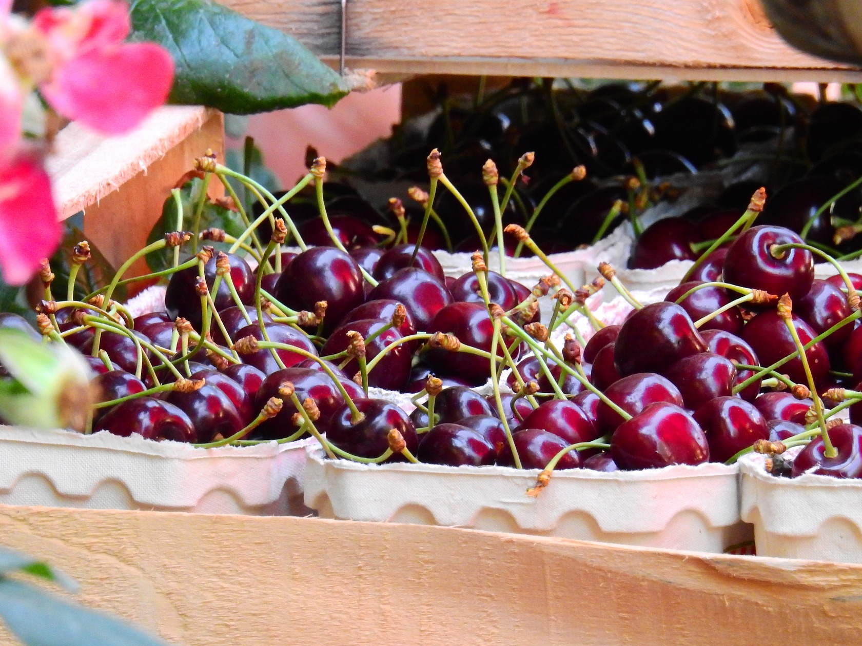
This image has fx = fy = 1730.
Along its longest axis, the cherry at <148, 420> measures 2.9cm.
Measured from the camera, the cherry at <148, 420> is 55.0cm away.
